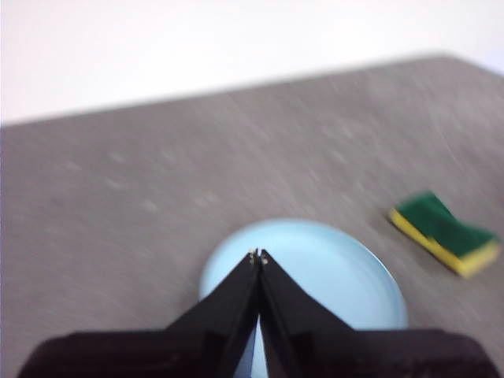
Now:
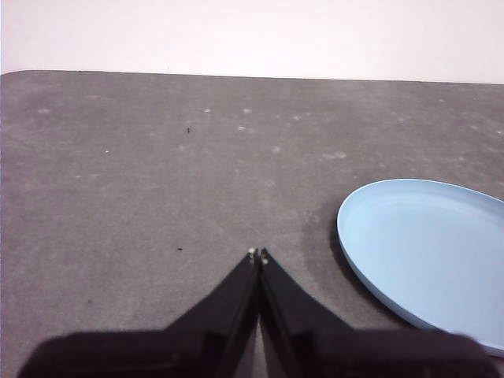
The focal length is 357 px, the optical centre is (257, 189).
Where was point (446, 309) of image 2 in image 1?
hidden
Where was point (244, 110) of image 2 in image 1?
[114, 159]
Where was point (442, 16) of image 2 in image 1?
[290, 20]
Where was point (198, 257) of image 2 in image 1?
hidden
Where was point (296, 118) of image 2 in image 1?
[168, 157]
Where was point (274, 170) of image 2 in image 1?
[148, 234]
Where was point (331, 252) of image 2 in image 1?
hidden
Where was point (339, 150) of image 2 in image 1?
[209, 192]
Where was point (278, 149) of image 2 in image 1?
[152, 205]
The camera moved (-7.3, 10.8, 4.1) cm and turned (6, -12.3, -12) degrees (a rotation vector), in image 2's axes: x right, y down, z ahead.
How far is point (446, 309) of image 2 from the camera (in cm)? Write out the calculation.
Match in image 1: hidden, so can't triangulate
Depth: about 26.3 cm
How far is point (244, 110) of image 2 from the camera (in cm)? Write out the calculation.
Match in image 1: (114, 159)
Lens distortion: small
Corrected for the turn = (114, 159) rotated by (-6, 12.3, 12) degrees = (202, 177)
Shift in y = 177 - 110 = 67 px
Pixels from centre = 177 - 189 = -12 px
Depth = (focal length * move down - pixels from centre * move ahead) / shift = (357 * 10.8 - (-12) * 4.1) / 67 = (3855.6 - (-49.2)) / 67 = 3904.8 / 67 = 58.3 cm
